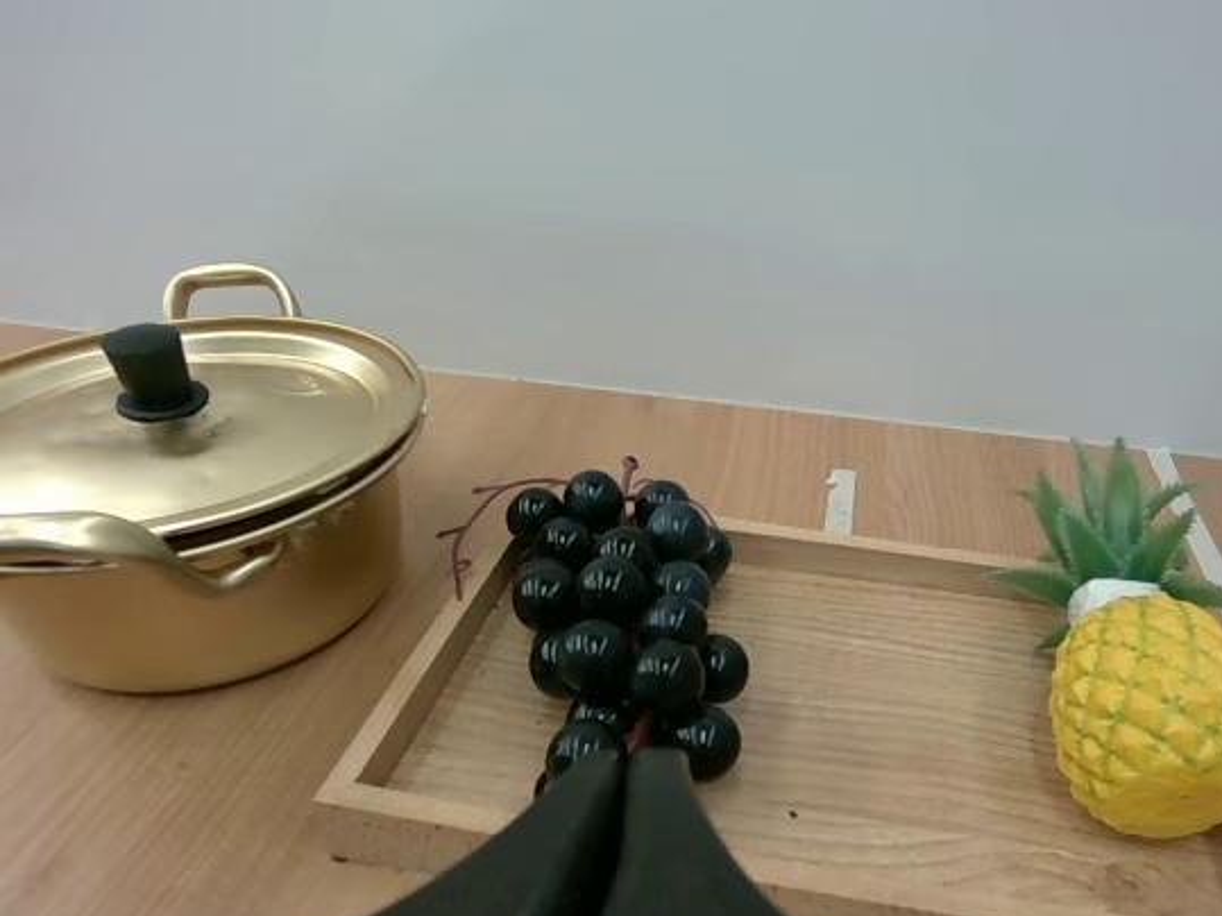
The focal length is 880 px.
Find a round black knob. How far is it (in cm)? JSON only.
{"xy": [148, 361], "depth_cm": 28.1}
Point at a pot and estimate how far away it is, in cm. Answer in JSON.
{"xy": [198, 509], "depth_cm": 25.0}
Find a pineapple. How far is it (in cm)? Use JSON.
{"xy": [1161, 708], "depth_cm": 22.4}
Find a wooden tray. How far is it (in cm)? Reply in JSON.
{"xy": [894, 803], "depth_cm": 26.0}
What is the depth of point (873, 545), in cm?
34.1
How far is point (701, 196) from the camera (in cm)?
42.6
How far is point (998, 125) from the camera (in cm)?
38.7
